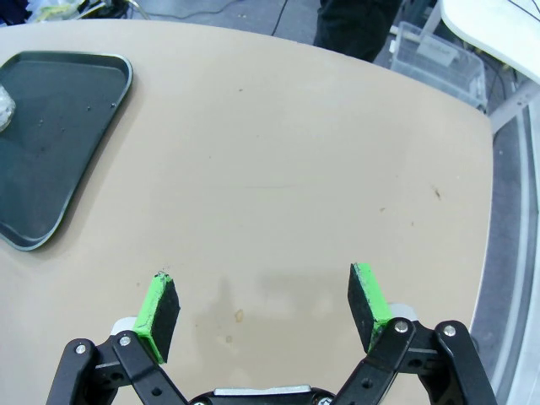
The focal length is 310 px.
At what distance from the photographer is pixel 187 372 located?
0.800 ft

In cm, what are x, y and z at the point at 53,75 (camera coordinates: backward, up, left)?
(-33.7, 19.6, 31.9)

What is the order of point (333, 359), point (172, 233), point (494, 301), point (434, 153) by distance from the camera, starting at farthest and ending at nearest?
point (494, 301), point (434, 153), point (172, 233), point (333, 359)

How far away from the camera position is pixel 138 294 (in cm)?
26.3

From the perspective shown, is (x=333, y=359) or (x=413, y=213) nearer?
(x=333, y=359)

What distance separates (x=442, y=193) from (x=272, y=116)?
202 millimetres

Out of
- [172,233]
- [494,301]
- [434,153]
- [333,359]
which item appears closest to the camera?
[333,359]

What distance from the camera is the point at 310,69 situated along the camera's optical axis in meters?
0.333

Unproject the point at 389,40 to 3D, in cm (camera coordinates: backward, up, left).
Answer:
(-149.1, 97.8, -68.8)

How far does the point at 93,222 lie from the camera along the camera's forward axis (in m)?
0.281

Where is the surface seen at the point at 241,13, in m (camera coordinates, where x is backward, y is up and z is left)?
(-1.479, 1.101, 0.163)

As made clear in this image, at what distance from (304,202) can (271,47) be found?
20.4 cm

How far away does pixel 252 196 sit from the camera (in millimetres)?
290

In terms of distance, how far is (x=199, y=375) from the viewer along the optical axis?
243mm

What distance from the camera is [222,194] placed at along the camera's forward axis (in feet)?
0.953

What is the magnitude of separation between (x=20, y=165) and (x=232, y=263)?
30.8 cm

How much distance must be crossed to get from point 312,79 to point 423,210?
19.0 centimetres

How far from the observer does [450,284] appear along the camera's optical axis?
0.266 m

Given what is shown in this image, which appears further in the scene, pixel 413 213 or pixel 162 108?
pixel 162 108

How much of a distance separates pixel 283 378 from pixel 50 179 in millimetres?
332

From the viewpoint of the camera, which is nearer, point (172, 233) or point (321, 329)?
point (321, 329)

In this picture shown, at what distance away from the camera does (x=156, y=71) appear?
33.4cm

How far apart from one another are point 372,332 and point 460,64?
1.913 metres
